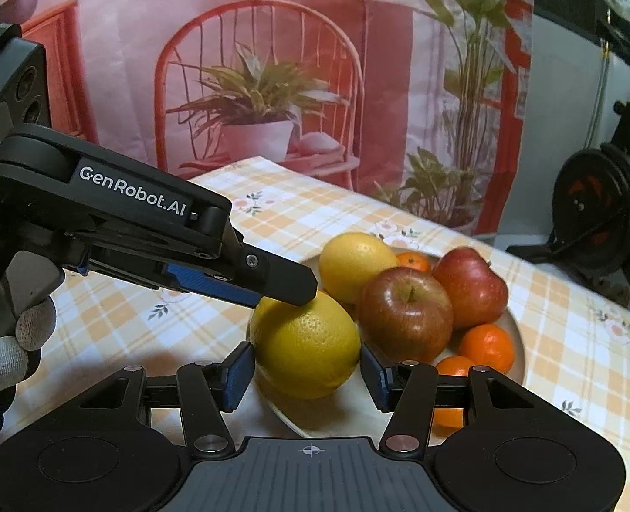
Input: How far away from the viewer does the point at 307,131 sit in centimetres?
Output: 62.4
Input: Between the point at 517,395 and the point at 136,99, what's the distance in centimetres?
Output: 66.1
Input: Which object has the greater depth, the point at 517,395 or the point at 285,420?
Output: point at 285,420
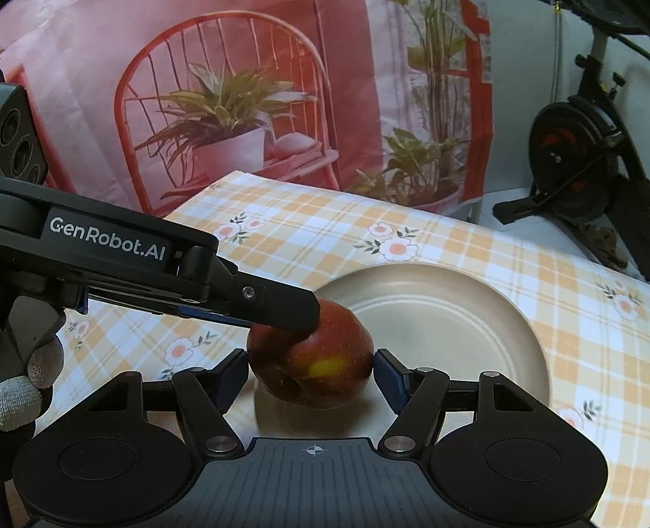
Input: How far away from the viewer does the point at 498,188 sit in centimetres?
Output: 116.9
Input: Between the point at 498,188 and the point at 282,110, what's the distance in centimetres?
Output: 114.1
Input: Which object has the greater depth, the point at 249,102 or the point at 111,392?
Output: point at 249,102
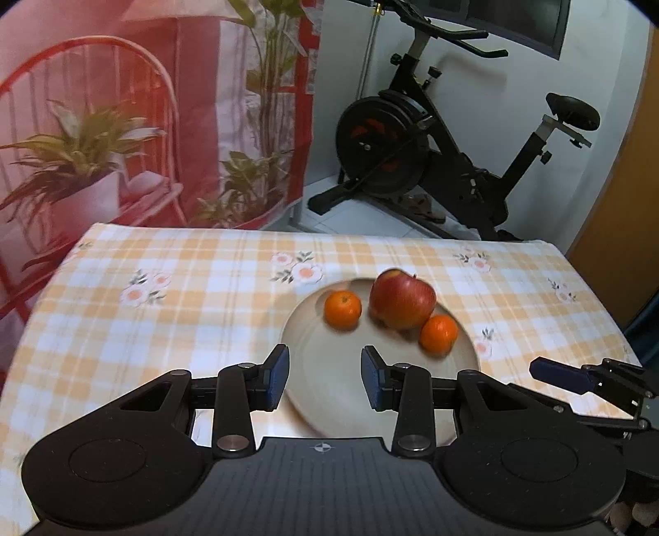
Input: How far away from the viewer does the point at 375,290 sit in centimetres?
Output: 31.1
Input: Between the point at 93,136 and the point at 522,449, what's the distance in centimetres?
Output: 57.4
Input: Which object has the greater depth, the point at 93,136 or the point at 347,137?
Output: point at 347,137
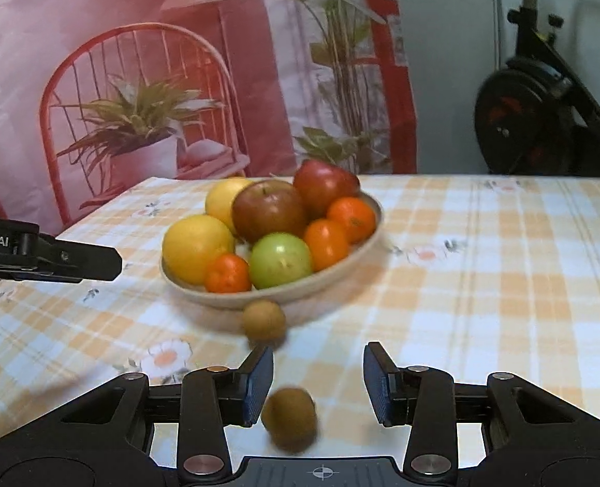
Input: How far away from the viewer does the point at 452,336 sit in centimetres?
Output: 21.3
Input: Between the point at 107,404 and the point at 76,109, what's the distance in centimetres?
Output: 72.8
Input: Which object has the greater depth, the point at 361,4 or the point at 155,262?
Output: point at 361,4
